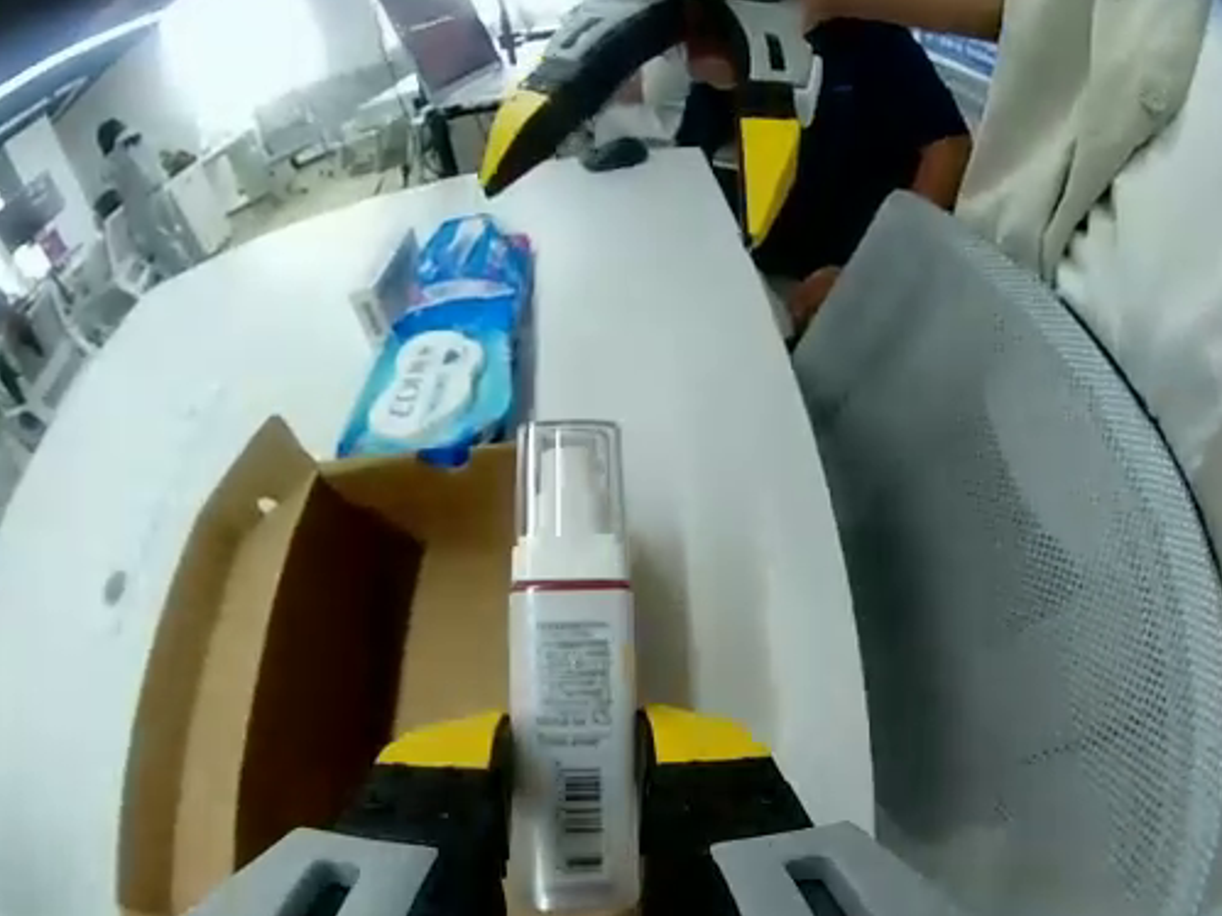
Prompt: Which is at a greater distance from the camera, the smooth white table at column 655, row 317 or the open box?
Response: the smooth white table

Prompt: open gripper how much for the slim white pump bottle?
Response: 1.1 inches

